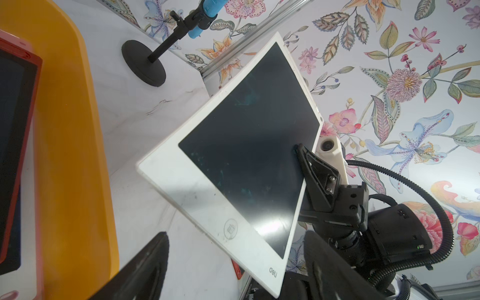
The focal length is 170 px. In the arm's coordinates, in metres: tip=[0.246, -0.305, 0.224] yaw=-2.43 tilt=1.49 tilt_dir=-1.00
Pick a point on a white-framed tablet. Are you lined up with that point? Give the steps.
White-framed tablet: at (224, 168)
Going straight down, the gripper lands at: (76, 296)
Offset right in the image: about -0.014 m, ignoring height (the point only appears right of the landing spot because of the viewpoint)
Offset up in the image: about 0.045 m
Image right, in the arm's axes = (cos(yaw), sin(yaw)) = (cos(-2.43), sin(-2.43)) = (-0.757, -0.653)
Image up, in the arm's axes = (-sin(yaw), cos(yaw)) = (0.653, -0.757)
Move = offset right * image right + offset up * image up = -0.014 * (-0.757, -0.653) + 0.045 * (0.653, -0.757) = (0.040, -0.025) m
Target = tip + move = (0.246, -0.305) + (0.040, -0.025) = (0.286, -0.330) m
Length of the move = sqrt(0.040^2 + (-0.025)^2) = 0.047 m
Lined up (within 0.02 m)? 0.047 >= 0.02, so no
